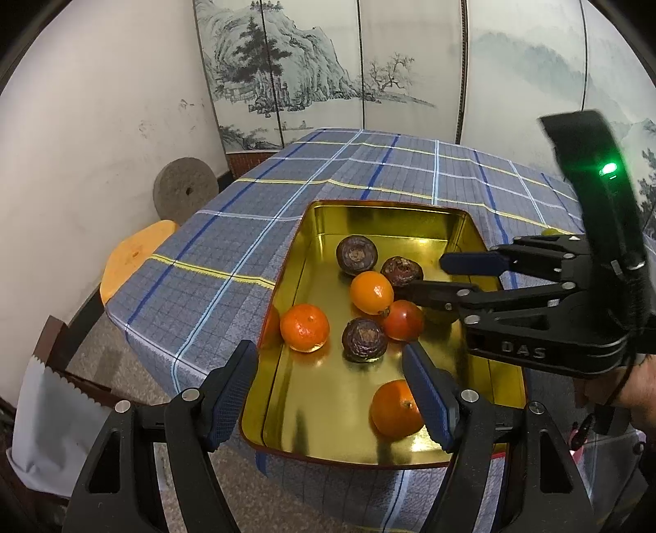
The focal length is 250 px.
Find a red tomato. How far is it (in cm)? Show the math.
Pixel: (402, 319)
Opposite edges: (401, 340), (405, 300)
Size in pixels = sqrt((405 - 401)^2 + (340 - 300)^2) = 40 px
Real size: about 3.1 cm
Distance from the camera = focal length * real size / size in pixels = 250 * 3.1 / 40 = 19.4 cm
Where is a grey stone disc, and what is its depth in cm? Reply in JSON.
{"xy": [185, 184], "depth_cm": 126.8}
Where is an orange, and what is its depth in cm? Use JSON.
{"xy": [397, 419], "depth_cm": 13.0}
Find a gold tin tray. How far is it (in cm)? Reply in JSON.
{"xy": [306, 408], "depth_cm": 16.6}
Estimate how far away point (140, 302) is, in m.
0.244
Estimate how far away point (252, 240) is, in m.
0.302
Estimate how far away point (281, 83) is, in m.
1.016
